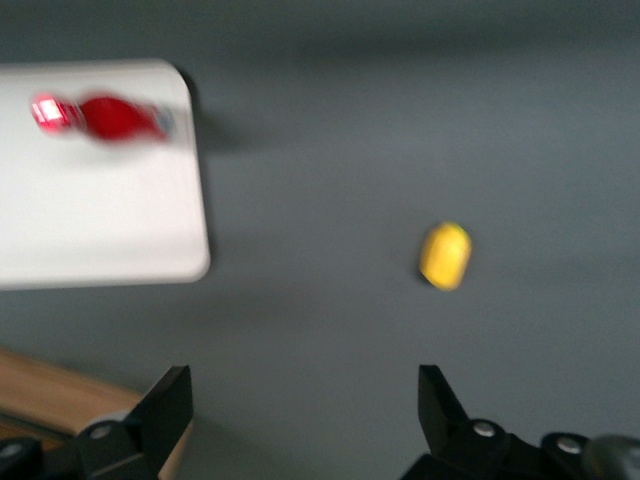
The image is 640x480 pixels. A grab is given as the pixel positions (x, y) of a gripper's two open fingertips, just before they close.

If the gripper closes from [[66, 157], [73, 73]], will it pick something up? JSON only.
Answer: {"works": true}

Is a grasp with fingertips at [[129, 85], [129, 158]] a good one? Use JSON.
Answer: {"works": false, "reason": "misses"}

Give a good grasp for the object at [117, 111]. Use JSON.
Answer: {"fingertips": [[73, 77], [78, 155]]}

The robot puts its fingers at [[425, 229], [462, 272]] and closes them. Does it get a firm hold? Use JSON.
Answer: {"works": true}

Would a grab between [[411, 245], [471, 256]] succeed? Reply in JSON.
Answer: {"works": true}

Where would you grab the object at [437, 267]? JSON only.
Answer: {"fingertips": [[410, 247], [470, 260]]}

